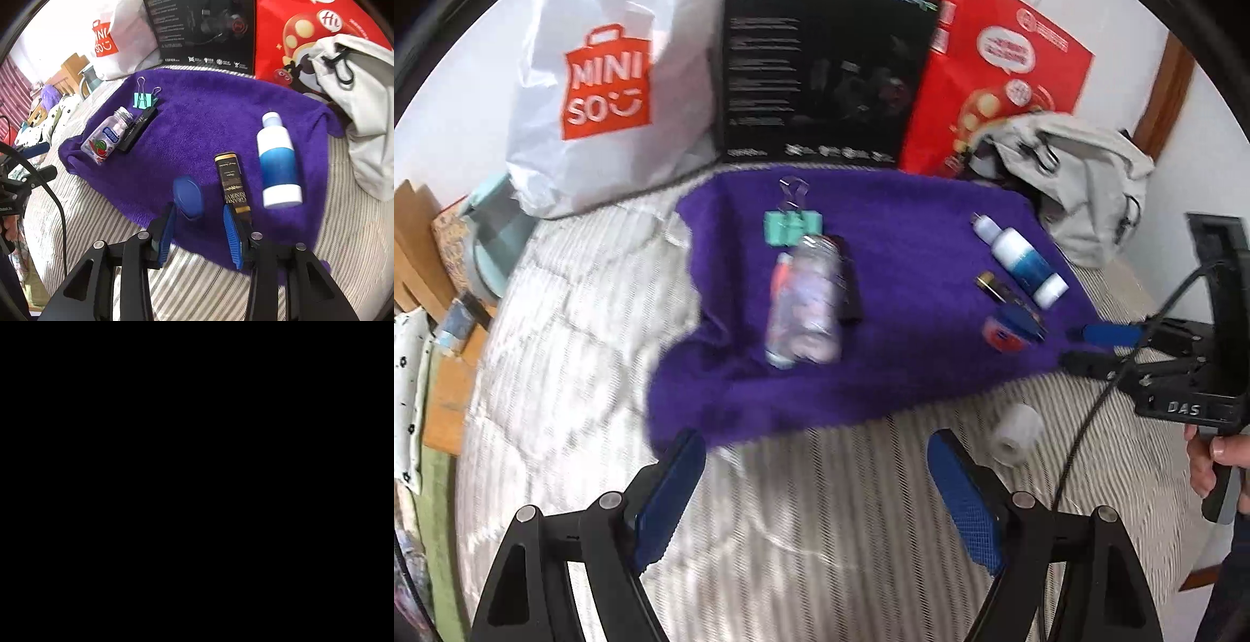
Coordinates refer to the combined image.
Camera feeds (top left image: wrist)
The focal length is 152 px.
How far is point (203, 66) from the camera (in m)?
0.265
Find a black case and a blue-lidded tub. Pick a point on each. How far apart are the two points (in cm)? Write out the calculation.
Black case: at (138, 130), depth: about 19.2 cm
Blue-lidded tub: at (188, 197), depth: about 11.9 cm
Offset in the image plane: about 10.6 cm
Depth offset = 19.2 - 11.9 = 7.3 cm
Straight-line distance = sqrt(offset in the image plane^2 + depth offset^2) = sqrt(10.6^2 + 7.3^2) = 12.9 cm
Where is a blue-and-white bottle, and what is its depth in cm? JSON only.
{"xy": [278, 161], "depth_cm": 11.9}
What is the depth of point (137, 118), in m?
0.202
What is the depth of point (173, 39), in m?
0.225
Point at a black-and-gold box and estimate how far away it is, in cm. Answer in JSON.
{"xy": [231, 182], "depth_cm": 14.1}
